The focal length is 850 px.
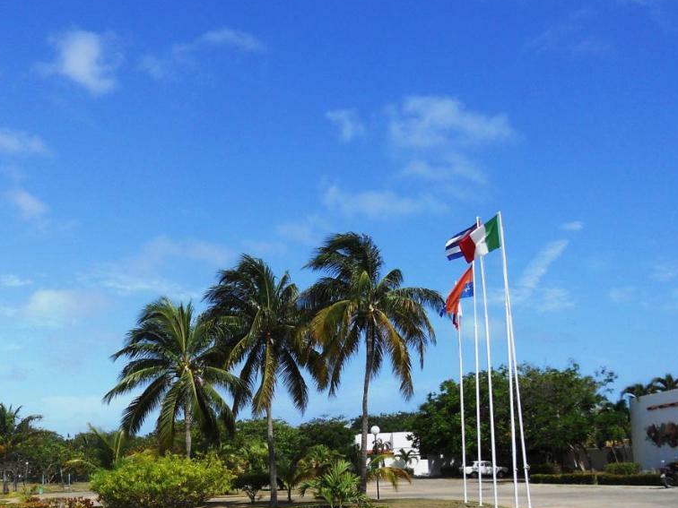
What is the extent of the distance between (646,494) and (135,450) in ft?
88.8

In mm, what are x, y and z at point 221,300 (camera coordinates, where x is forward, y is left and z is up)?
(36844, 5105, -2034)

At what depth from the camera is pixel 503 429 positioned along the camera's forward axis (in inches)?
2345

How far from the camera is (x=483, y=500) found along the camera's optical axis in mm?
36050

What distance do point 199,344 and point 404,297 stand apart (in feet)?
34.7

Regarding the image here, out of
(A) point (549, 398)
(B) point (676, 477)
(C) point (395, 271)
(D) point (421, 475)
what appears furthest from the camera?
(D) point (421, 475)

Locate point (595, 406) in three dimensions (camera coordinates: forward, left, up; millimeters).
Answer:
(61860, -18269, -10913)

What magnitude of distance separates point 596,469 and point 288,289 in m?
39.4

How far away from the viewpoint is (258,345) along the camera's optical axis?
3622 centimetres

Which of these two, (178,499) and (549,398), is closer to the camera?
(178,499)

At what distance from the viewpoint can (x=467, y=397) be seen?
6235cm

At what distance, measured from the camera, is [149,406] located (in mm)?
37595

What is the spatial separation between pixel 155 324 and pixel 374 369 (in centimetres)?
1054

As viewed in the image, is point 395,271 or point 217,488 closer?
point 217,488

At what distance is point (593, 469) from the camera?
197 feet

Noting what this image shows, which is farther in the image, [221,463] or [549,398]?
[549,398]

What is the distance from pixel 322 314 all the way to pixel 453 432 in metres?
35.8

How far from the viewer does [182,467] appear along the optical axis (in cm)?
1995

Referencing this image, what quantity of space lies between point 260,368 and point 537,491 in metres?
15.7

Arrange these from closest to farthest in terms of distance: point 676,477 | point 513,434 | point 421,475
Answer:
point 513,434, point 676,477, point 421,475

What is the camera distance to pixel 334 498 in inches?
908

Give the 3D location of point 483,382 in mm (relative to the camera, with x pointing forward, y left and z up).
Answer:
(62700, -10511, -9351)

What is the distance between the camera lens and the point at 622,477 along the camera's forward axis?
45.5 m
